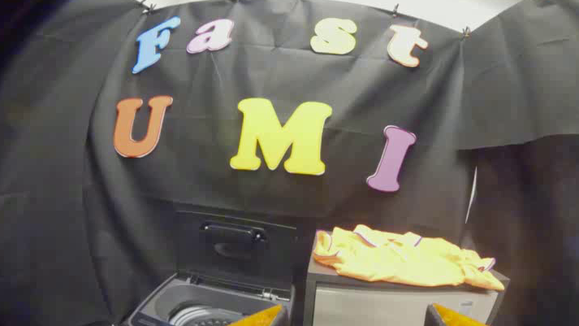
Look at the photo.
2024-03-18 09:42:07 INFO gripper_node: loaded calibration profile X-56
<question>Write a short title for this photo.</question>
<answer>Colourful letters above a laundry area</answer>
<question>depth from camera for the point at [382, 316]
No need to be exact.</question>
<answer>333 mm.</answer>
<question>Determine whether the point at [253, 249] or the point at [287, 168] is closer to the camera.</question>
<answer>The point at [253, 249].</answer>
<question>Let me know whether the top-loading washing machine @ [192, 318] is farther from the camera than 200 mm.</question>
<answer>Yes.</answer>
<question>Please report the distance between the lens and the crumpled yellow garment @ [404, 257]. No need to be exact.</question>
<answer>426 mm.</answer>
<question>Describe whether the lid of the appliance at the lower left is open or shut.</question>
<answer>The lid is open.</answer>
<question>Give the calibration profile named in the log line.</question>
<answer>X-56</answer>
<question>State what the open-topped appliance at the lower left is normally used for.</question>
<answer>washing laundry</answer>
